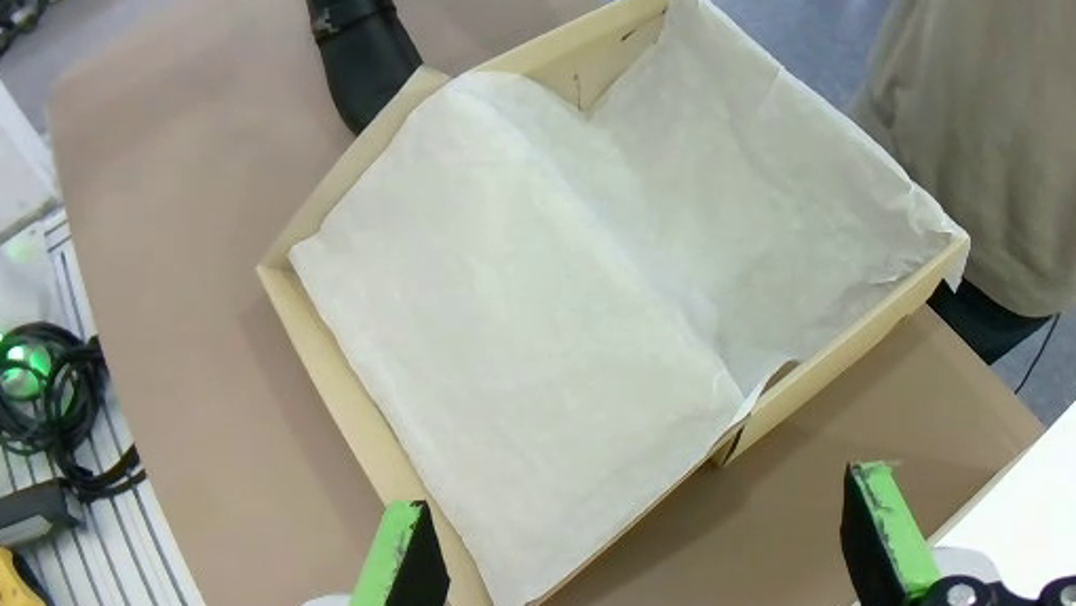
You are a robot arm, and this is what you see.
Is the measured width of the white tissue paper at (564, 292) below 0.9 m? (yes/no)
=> yes
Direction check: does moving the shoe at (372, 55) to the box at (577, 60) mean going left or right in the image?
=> right
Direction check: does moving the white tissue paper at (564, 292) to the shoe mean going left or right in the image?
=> left
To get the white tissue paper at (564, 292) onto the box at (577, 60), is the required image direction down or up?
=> up
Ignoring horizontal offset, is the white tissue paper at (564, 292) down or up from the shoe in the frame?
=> down
